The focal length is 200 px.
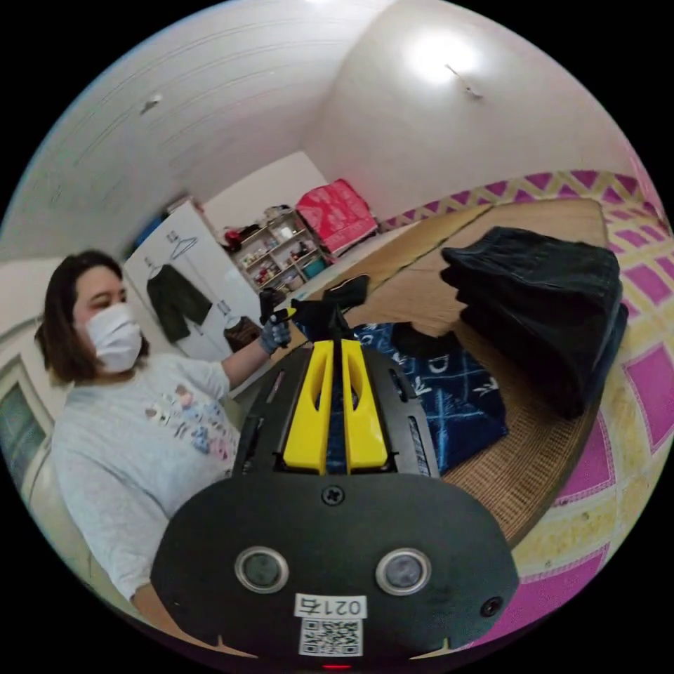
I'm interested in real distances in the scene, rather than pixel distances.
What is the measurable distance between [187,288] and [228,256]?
0.722 m

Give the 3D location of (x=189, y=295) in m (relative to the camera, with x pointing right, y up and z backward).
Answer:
(-2.067, 0.646, -2.253)

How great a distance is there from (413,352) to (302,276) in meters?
3.059

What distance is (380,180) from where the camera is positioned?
2.195 metres

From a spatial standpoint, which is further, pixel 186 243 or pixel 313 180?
pixel 313 180

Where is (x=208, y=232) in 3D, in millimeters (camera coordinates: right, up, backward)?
(-1742, 1482, -2092)

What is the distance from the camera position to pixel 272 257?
2.952 m

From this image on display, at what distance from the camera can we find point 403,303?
68.6 cm

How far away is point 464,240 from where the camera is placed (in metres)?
0.852

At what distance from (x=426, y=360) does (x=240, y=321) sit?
2.751 m

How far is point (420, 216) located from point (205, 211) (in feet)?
11.397

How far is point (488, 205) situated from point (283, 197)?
316.9 centimetres

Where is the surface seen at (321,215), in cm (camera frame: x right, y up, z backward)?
(-27.5, 199.6, -274.5)

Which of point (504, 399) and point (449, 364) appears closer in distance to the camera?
point (504, 399)

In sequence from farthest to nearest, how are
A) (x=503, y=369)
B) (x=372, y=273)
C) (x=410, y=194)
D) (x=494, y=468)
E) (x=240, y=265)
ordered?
(x=240, y=265) > (x=410, y=194) > (x=372, y=273) > (x=503, y=369) > (x=494, y=468)

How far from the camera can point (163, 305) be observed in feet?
6.946

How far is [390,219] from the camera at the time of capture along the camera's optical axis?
2.635m

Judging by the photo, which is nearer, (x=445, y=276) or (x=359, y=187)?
(x=445, y=276)

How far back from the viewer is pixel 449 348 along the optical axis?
0.391m

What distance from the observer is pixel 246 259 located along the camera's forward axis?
2846mm

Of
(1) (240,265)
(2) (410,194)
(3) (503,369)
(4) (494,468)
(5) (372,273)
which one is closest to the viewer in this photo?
(4) (494,468)

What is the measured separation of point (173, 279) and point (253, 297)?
1.213 metres

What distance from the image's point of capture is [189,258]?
2127 mm
